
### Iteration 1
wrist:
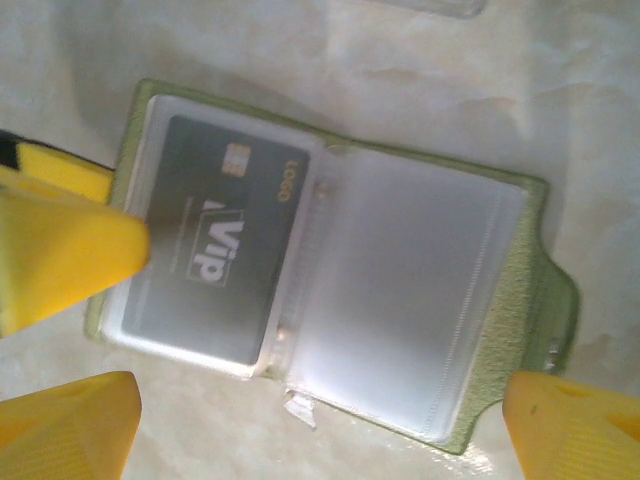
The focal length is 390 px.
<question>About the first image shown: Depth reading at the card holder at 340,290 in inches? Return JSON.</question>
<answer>{"answer_in": 5.9}</answer>

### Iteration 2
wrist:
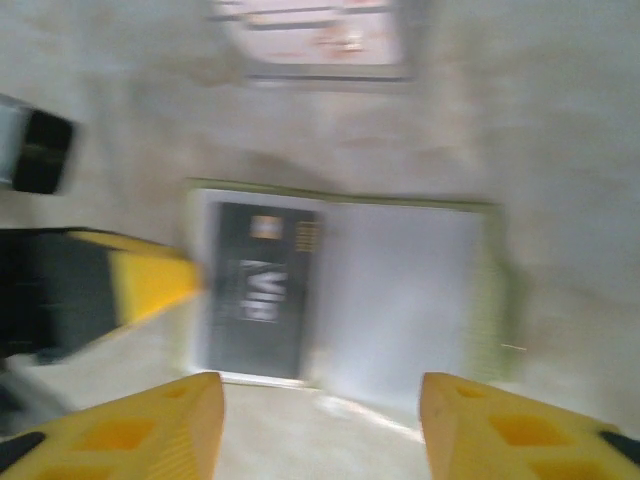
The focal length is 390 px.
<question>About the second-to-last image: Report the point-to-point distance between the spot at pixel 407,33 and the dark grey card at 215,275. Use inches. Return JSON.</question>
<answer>{"answer_in": 4.7}</answer>
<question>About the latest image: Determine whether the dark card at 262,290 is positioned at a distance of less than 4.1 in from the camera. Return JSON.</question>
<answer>{"answer": false}</answer>
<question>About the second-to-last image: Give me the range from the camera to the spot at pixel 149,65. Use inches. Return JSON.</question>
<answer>{"answer_in": 7.5}</answer>
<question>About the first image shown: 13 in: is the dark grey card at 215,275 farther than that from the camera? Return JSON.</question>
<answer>{"answer": false}</answer>
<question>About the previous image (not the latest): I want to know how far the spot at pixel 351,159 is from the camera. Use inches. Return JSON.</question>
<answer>{"answer_in": 5.9}</answer>
